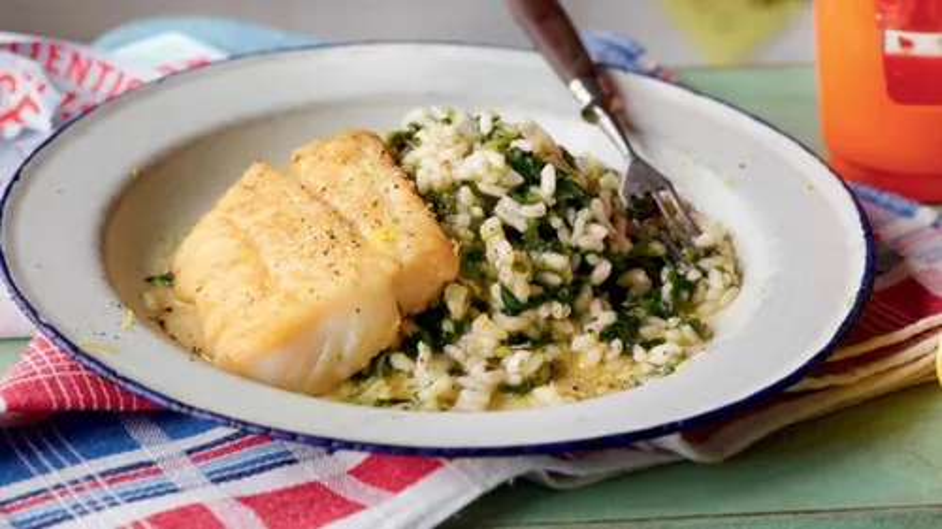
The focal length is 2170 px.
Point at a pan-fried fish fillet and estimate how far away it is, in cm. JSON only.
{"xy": [287, 285], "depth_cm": 65.1}
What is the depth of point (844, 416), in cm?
65.4
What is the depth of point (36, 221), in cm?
69.4
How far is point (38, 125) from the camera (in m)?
0.81
